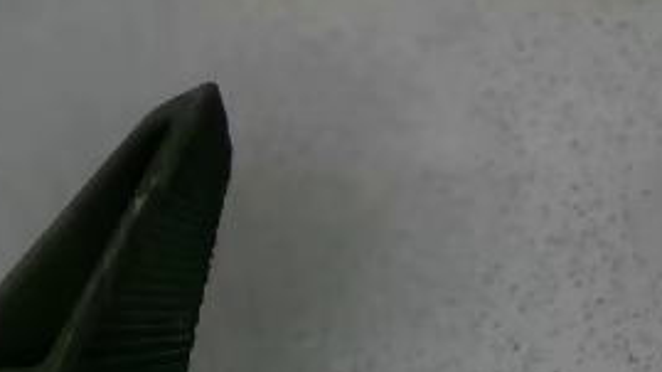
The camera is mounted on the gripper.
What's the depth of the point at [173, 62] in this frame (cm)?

Approx. 48.9 centimeters

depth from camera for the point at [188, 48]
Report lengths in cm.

Approx. 49.0 centimeters

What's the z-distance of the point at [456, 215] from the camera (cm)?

Approx. 43.0 centimeters

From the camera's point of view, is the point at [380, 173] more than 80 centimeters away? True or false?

False

